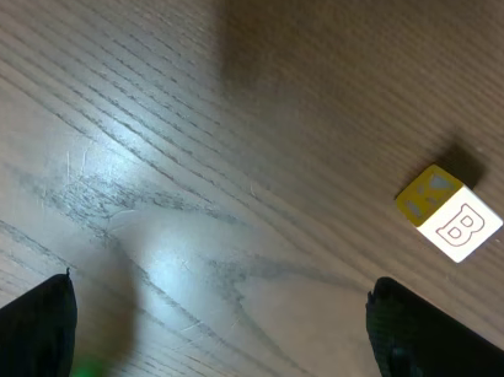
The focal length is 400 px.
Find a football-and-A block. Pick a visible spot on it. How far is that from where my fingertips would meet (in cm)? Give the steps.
Where the fingertips would meet: at (218, 298), depth ~ 9.5 cm
Football-and-A block: at (445, 210), depth ~ 18.5 cm
Forward = object depth - fingertip depth = 18.5 - 9.5 = 9.0 cm
Right of the fingertips ~ 10.5 cm
Down from the fingertips ~ -0.9 cm
Distance = sqrt(forward**2 + right**2 + down**2) = sqrt(9.0**2 + 10.5**2 + (-0.9)**2) = 13.9 cm
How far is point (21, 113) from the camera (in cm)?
20.0
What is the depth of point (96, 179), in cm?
21.1
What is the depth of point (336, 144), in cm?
20.5
